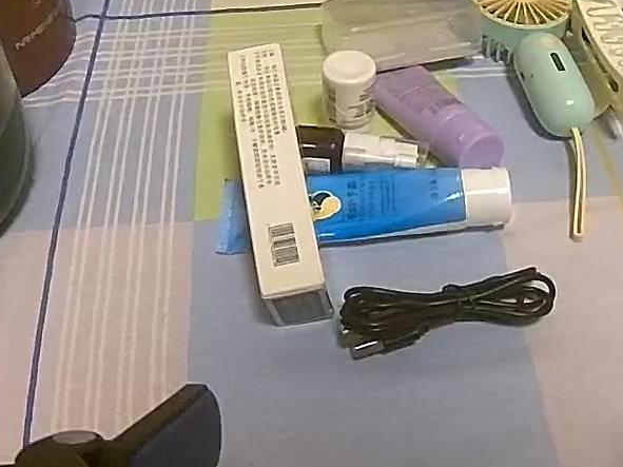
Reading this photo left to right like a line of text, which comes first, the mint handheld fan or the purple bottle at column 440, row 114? the purple bottle
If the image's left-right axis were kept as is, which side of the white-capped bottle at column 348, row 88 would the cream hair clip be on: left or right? right
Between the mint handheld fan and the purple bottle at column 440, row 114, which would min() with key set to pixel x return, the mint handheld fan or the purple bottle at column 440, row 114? the purple bottle
